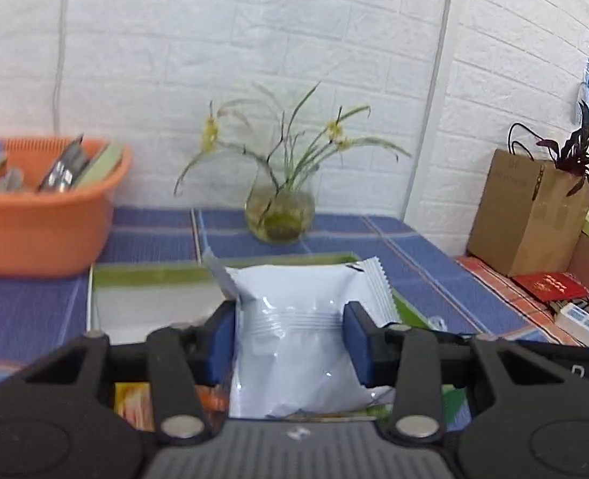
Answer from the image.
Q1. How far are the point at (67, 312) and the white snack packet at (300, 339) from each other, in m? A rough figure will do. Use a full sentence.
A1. The white snack packet at (300, 339) lies at a distance from the point at (67, 312) of about 0.33 meters.

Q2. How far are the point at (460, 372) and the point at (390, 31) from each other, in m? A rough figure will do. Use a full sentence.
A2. The point at (390, 31) lies at a distance from the point at (460, 372) of about 0.67 meters.

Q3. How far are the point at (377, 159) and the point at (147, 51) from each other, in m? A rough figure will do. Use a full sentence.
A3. The point at (147, 51) lies at a distance from the point at (377, 159) of about 0.44 meters.

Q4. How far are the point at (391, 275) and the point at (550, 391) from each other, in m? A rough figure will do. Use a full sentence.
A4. The point at (550, 391) lies at a distance from the point at (391, 275) of about 0.50 meters.

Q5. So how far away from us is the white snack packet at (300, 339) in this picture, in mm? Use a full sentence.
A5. The white snack packet at (300, 339) is at a depth of 137 millimeters.

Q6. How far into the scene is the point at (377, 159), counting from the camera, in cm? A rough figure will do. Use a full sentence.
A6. The point at (377, 159) appears at a camera distance of 72 centimeters.

